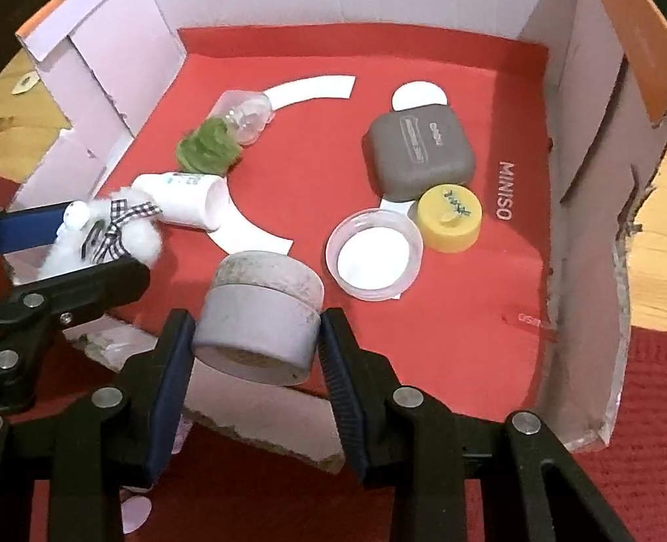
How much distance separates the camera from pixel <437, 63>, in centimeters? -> 22.3 cm from the camera.
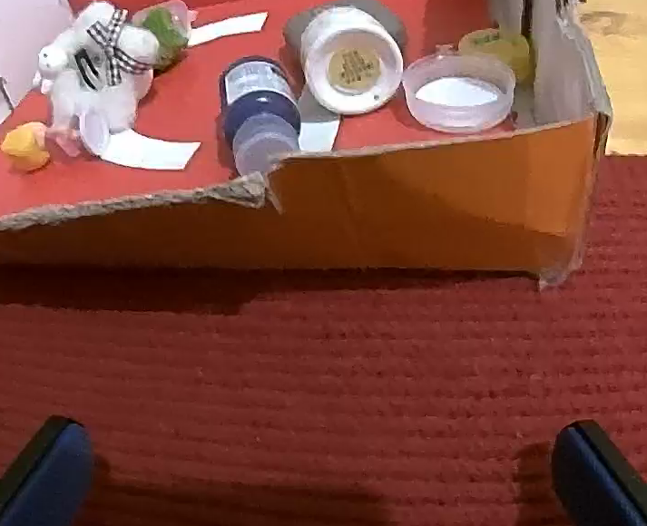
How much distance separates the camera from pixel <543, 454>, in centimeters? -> 12.0 cm from the camera.
